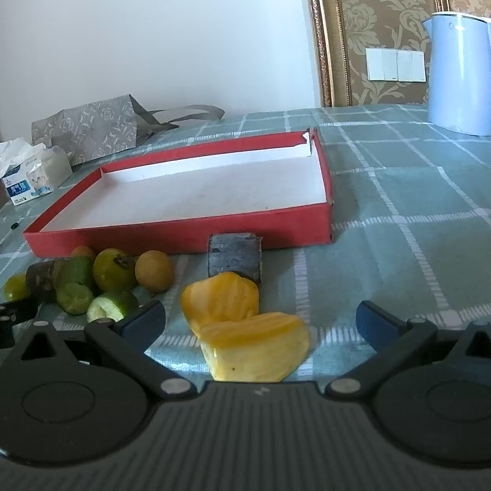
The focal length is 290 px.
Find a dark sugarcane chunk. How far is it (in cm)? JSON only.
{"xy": [235, 258], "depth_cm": 17.8}
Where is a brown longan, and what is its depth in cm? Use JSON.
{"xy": [154, 269], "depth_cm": 19.3}
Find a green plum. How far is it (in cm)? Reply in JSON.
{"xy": [113, 269], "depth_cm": 18.8}
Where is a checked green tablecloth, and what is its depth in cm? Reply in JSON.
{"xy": [443, 203], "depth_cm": 24.1}
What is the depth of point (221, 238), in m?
0.19
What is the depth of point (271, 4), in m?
0.62
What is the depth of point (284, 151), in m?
0.37
